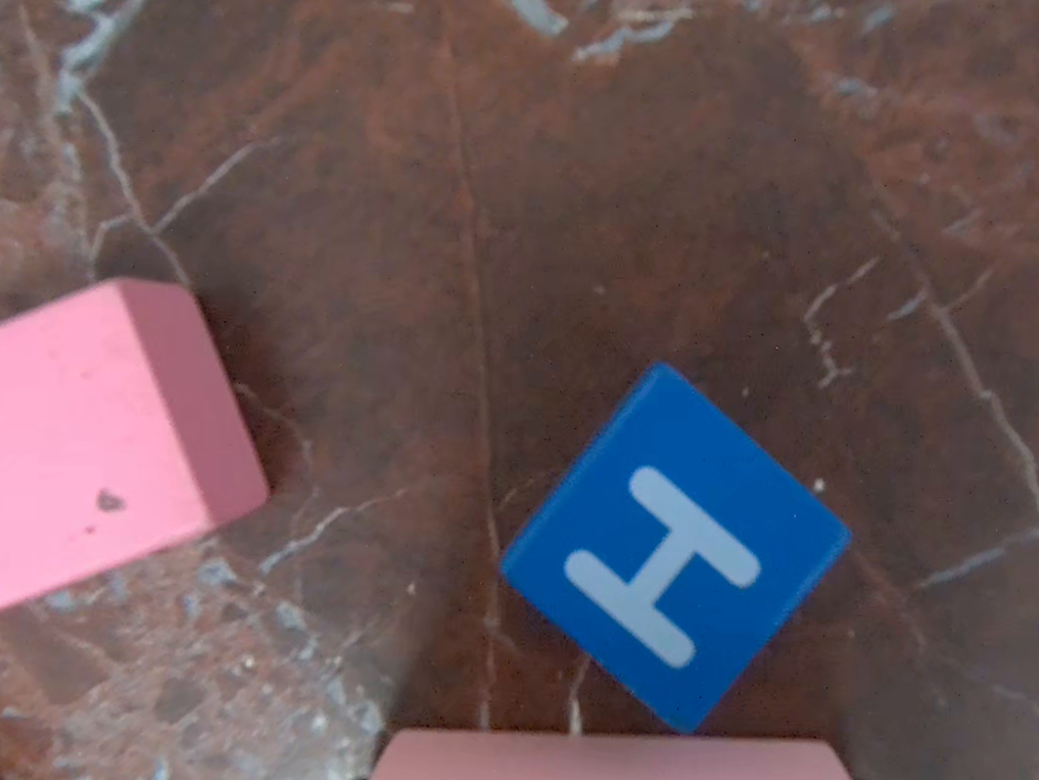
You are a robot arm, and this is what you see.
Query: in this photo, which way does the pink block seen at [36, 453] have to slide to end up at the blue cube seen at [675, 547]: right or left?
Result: right
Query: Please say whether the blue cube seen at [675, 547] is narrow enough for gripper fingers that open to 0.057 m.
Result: yes
